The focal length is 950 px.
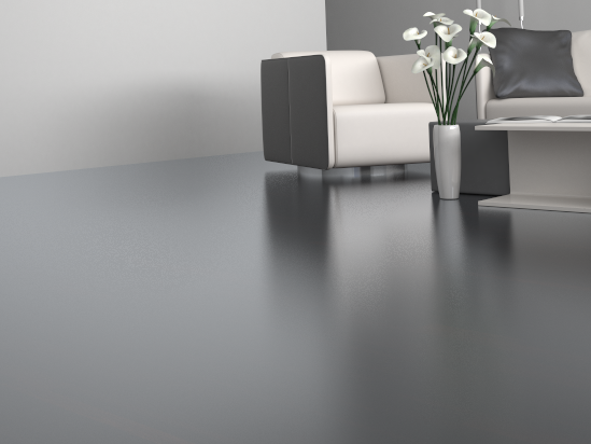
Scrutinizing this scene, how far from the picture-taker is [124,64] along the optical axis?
628cm

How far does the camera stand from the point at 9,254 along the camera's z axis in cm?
295

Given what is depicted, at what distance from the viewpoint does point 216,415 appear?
1525mm

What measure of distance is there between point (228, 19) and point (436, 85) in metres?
3.24

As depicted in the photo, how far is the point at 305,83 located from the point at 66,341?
3410 mm

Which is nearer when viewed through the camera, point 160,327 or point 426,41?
point 160,327

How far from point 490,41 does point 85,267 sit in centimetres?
193

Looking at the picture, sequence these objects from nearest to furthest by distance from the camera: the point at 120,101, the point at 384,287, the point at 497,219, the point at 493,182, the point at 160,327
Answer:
the point at 160,327, the point at 384,287, the point at 497,219, the point at 493,182, the point at 120,101

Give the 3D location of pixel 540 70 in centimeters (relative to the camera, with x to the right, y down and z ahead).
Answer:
(149, -92, 584)

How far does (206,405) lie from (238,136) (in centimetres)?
568

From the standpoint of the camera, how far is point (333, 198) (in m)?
4.23

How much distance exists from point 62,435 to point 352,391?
474mm

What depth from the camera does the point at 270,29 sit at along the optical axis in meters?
7.36

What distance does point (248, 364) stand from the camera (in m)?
1.79

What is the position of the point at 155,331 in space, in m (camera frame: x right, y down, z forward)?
(-0.29, 0.22, 2.02)

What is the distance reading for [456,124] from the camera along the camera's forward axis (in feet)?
13.5

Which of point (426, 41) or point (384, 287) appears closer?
point (384, 287)

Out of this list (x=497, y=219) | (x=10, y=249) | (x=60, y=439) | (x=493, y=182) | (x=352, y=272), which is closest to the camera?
(x=60, y=439)

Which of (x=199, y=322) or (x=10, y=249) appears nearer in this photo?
(x=199, y=322)

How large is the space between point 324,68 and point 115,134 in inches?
74.7

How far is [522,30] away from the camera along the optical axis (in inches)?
234

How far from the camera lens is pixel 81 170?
595 cm

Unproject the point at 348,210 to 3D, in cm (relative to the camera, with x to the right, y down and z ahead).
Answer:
(21, -5, 383)
